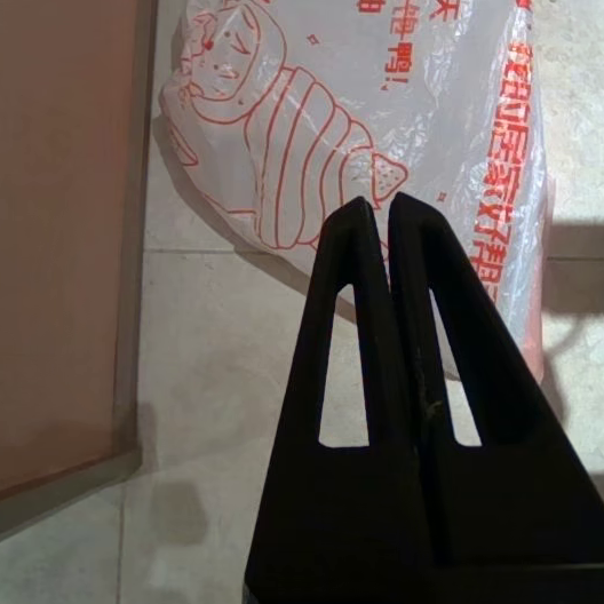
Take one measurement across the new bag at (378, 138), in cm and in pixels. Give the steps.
Physical size ~ 29.4 cm
Opposite edges: (165, 125), (543, 149)
Size in the image = sqrt((543 - 165)**2 + (149 - 125)**2) = 379 px
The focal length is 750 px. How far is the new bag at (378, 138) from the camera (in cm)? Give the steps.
Distance = focal length * physical size / size in the image = 750 * 29.4 / 379 = 58.2 cm
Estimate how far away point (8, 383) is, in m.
0.412
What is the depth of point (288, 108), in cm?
53.3
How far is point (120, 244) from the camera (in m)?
0.609
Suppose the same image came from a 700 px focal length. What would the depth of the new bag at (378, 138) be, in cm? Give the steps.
Distance = focal length * physical size / size in the image = 700 * 29.4 / 379 = 54.3 cm
